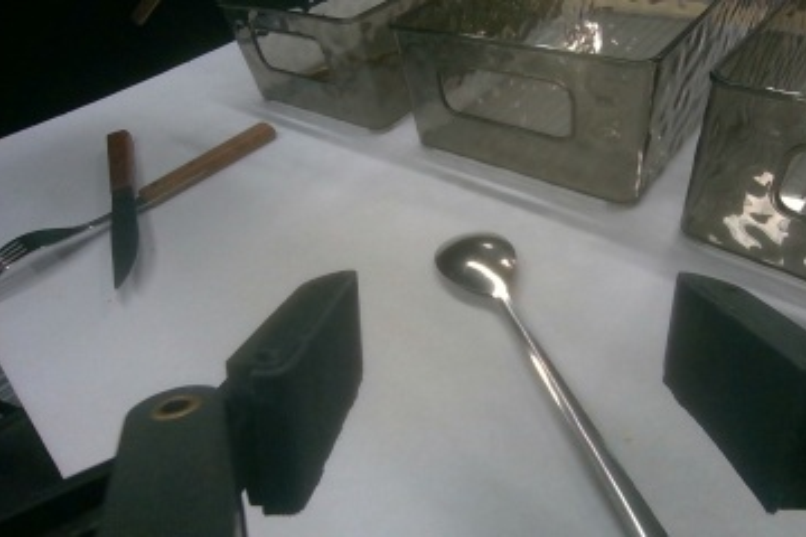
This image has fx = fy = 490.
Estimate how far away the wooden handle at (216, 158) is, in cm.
32.0
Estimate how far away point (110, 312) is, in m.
0.25
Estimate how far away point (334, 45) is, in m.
0.31
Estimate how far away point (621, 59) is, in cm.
20.1
